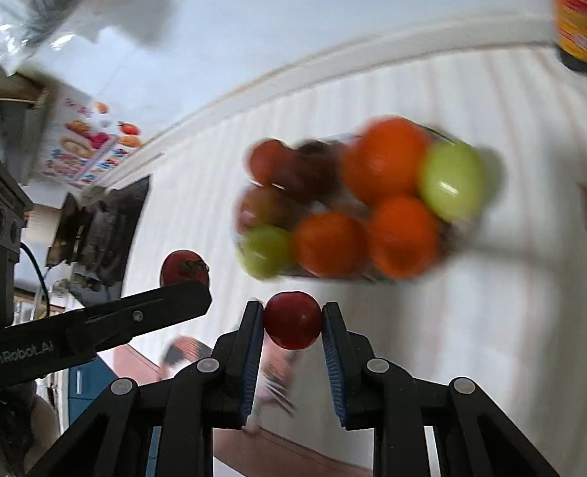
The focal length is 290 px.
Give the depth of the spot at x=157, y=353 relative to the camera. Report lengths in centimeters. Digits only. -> 43.8
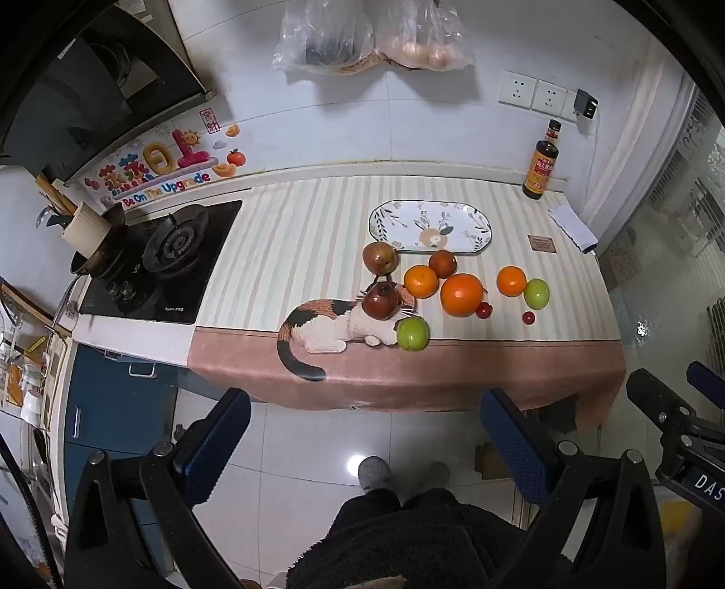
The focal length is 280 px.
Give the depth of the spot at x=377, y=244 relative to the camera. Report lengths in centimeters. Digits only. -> 53.1
